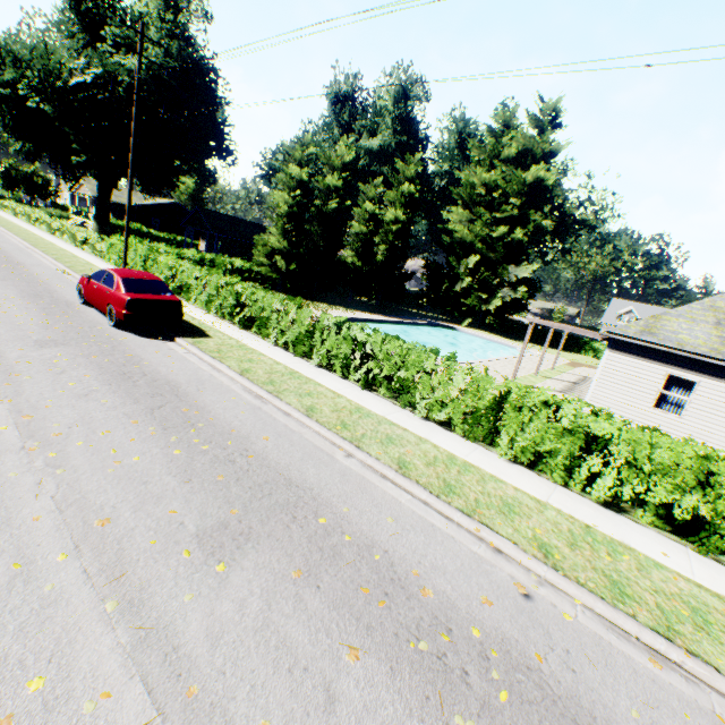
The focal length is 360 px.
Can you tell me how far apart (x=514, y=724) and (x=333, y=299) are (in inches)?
1381

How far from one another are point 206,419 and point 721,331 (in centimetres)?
1777

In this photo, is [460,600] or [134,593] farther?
[460,600]

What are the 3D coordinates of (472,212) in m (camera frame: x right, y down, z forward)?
(12.86, -17.48, 42.22)

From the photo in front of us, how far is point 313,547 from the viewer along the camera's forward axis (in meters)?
4.64

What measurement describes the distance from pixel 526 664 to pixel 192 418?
6360 mm

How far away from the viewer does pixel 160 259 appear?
62.4 ft

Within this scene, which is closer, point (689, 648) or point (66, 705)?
point (66, 705)

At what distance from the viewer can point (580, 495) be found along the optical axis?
7.61 meters

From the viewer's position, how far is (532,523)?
20.2 ft

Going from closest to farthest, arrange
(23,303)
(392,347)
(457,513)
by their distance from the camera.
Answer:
(457,513), (392,347), (23,303)

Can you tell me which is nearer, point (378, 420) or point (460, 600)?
point (460, 600)

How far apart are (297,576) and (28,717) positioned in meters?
2.28

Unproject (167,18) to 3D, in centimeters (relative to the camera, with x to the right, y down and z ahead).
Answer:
(-1597, -2810, 2962)

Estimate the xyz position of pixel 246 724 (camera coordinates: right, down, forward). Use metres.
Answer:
(-0.89, 2.78, 2.79)

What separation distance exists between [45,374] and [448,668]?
8.69 m

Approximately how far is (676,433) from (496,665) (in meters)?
14.5

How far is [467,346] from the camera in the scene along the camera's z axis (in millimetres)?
38219

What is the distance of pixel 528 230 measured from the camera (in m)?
38.8

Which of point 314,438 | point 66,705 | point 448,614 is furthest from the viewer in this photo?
point 314,438

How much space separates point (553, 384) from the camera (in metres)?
19.9

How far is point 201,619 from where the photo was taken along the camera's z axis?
11.4 feet

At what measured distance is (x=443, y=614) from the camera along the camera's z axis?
13.6 ft
